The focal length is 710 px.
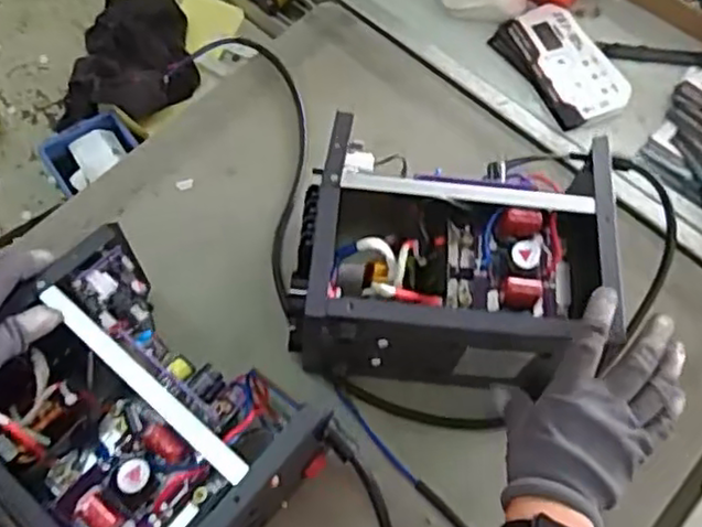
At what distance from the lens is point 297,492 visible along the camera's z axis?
23.68 inches

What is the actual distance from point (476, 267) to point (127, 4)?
62.8 cm

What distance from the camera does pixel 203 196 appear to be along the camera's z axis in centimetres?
72.0

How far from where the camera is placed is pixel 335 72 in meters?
0.806

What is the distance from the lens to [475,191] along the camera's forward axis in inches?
22.08

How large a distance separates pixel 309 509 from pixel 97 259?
26.7 cm

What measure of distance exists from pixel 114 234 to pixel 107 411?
0.134m

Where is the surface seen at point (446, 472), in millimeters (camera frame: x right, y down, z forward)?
(80, 177, 620)

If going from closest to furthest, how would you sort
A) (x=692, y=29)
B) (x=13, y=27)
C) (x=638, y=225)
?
(x=638, y=225)
(x=692, y=29)
(x=13, y=27)

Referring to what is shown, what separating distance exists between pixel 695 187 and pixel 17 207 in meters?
0.729

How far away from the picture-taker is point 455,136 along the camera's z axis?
0.764 meters

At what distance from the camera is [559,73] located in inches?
30.69

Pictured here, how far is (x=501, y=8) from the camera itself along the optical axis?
80.2 cm

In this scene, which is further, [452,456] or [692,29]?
[692,29]

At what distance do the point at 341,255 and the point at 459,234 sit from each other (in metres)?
0.098

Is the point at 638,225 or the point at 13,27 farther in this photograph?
the point at 13,27

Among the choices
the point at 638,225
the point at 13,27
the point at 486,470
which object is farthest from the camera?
the point at 13,27

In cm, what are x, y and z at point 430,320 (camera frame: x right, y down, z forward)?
(5.6, 4.0, 51.5)

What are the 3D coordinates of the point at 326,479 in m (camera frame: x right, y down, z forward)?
(-0.021, 0.178, 0.603)

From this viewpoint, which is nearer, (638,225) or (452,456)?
(452,456)

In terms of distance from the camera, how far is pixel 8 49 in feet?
2.956

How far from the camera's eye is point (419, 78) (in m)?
0.786

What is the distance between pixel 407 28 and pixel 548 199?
351 mm
